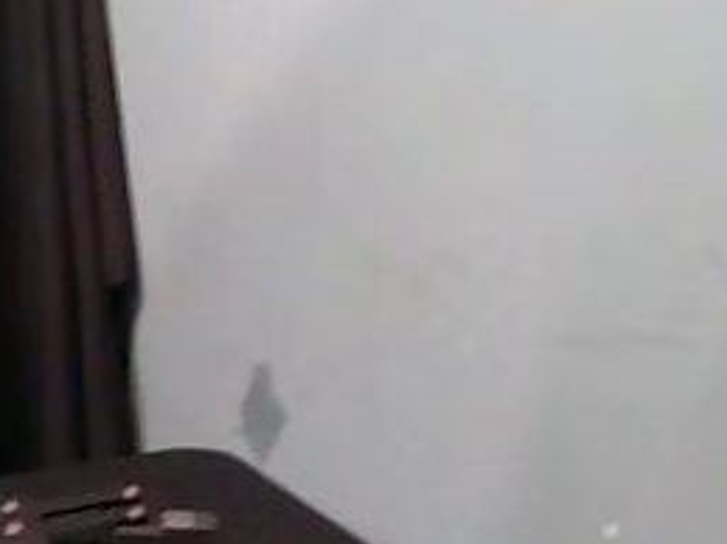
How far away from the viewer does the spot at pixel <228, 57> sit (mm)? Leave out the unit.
767

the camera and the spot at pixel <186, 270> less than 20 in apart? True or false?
False

